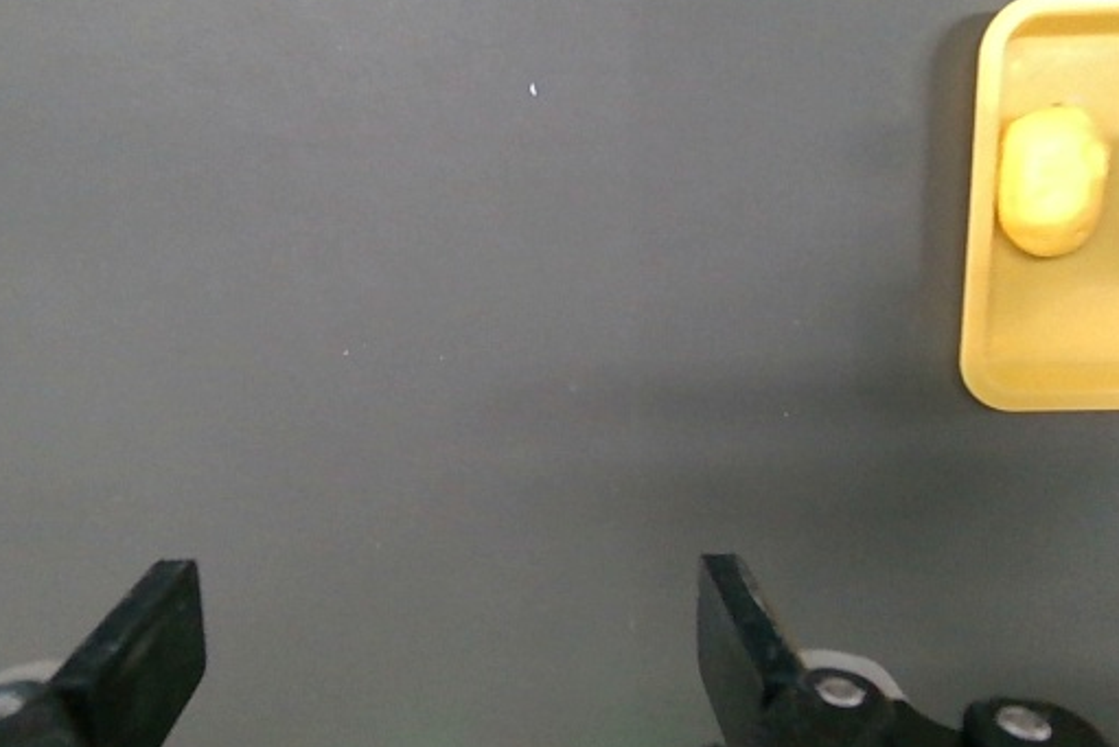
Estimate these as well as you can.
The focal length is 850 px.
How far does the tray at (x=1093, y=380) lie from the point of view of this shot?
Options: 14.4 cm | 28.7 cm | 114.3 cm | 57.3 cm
57.3 cm
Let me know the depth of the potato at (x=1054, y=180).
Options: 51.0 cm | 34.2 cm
51.0 cm
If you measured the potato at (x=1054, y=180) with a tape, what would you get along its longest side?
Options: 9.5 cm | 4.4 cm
9.5 cm
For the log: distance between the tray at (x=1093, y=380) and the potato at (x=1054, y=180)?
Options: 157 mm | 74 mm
157 mm
